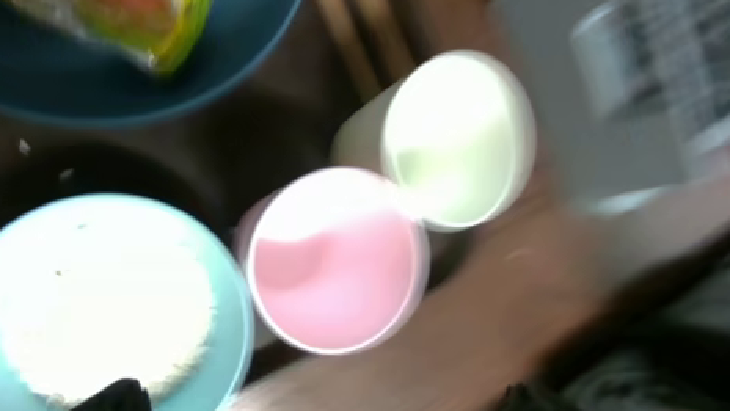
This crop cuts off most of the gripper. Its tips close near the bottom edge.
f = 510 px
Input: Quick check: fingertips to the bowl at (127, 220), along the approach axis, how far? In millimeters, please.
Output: roughly 131 mm
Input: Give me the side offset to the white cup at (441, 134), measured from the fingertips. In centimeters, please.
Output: right by 5.2 cm
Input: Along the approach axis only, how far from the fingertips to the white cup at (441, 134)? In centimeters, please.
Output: roughly 15.1 cm
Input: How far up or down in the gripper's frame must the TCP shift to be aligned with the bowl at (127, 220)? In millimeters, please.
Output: down by 23 mm
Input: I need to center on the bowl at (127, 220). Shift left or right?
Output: left
